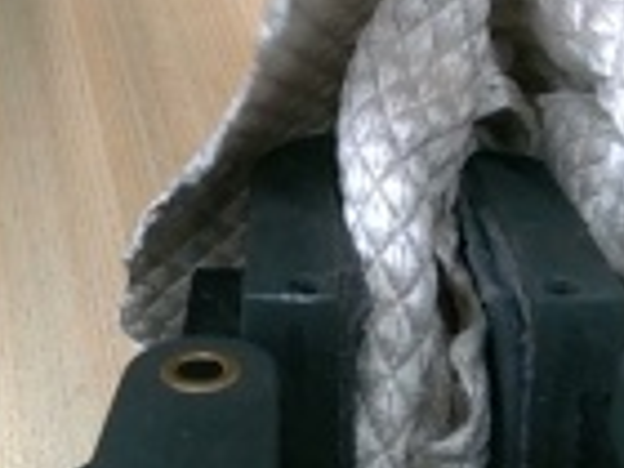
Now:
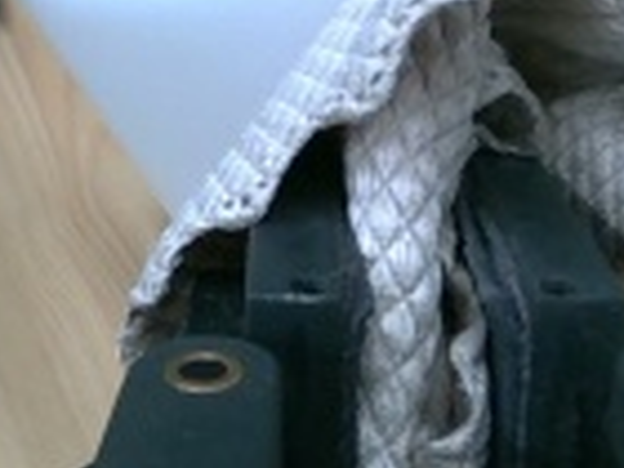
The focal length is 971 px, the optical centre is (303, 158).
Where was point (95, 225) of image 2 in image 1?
hidden
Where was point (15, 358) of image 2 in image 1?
hidden
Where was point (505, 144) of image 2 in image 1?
moved
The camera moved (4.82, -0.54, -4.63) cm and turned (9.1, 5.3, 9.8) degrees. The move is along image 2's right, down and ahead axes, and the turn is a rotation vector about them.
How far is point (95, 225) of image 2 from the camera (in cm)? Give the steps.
In image 1: hidden, so can't triangulate
Estimated depth ≈ 25.1 cm
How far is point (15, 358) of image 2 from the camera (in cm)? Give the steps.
In image 1: hidden, so can't triangulate
Estimated depth ≈ 23.3 cm
